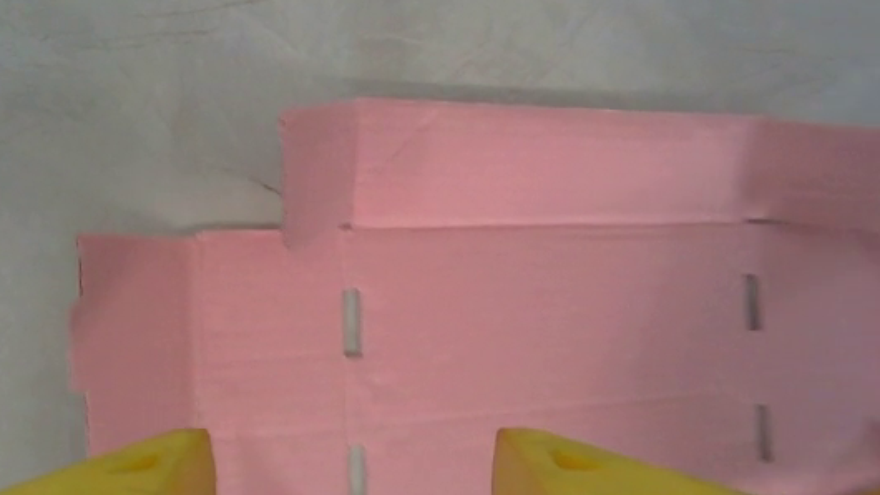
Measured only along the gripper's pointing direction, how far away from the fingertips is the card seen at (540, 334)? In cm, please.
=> approx. 10.3 cm
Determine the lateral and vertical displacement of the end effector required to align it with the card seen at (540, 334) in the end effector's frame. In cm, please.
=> 6.1 cm to the right; 5.3 cm down
